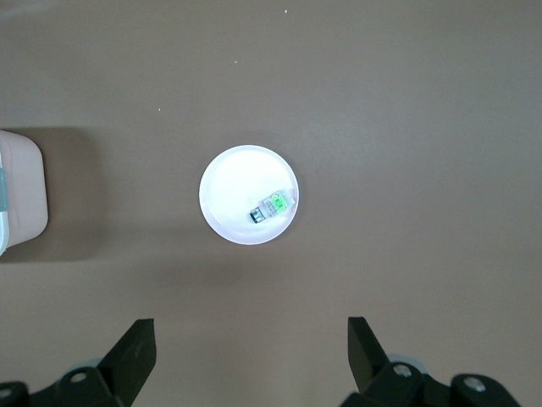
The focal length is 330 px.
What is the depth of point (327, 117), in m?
0.608
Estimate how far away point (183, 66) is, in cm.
60.2
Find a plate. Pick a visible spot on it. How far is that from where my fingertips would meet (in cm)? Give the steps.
Where the fingertips would meet: at (251, 324), depth ~ 16.4 cm
Plate: at (246, 174), depth ~ 61.3 cm
Ahead = object depth - fingertip depth = 61.3 - 16.4 = 44.9 cm
Right of the fingertips ~ -4.0 cm
Down from the fingertips ~ -11.7 cm
Total distance = sqrt(ahead**2 + right**2 + down**2) = sqrt(44.9**2 + (-4.0)**2 + (-11.7)**2) = 46.6 cm
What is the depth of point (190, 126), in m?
0.613
